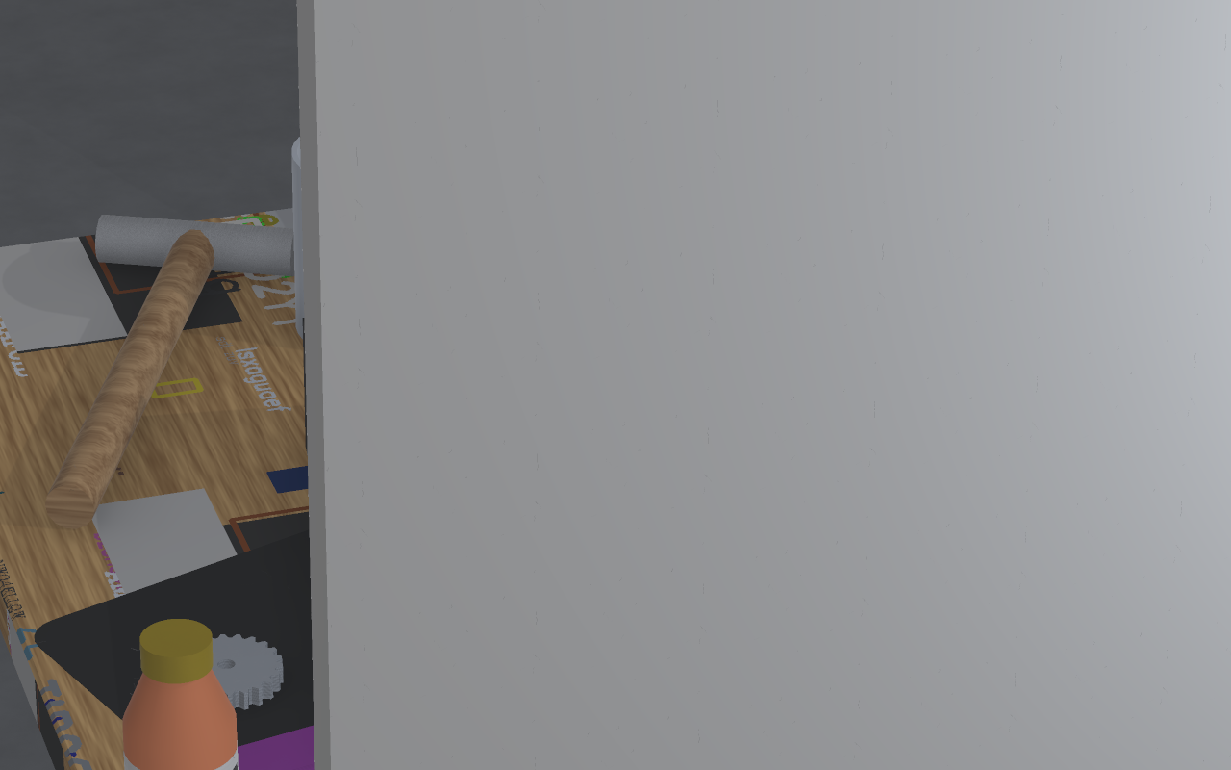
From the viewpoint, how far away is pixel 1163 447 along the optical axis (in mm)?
1335

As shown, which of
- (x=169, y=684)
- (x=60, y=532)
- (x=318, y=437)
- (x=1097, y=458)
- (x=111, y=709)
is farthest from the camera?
(x=60, y=532)

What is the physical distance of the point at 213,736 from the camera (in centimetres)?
171.0

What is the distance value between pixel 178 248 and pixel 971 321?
1.031m

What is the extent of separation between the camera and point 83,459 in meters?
2.049

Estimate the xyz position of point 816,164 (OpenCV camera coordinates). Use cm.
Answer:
(6.1, -6.7, 124.1)

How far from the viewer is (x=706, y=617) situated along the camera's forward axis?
1.307 meters

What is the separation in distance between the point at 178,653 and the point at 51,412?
470mm

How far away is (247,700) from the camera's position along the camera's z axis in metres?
1.897

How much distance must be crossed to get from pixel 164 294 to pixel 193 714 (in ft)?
1.766

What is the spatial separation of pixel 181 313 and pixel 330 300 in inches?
39.57

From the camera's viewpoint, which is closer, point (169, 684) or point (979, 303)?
point (979, 303)

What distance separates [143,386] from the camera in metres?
2.128

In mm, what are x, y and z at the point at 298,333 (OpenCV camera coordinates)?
(-171, -28, 2222)

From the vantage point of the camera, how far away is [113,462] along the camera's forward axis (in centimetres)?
206.6

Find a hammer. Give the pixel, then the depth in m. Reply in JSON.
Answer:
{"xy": [153, 335], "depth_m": 2.167}

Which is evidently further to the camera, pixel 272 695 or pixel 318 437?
pixel 272 695

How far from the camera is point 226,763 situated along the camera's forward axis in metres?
1.722
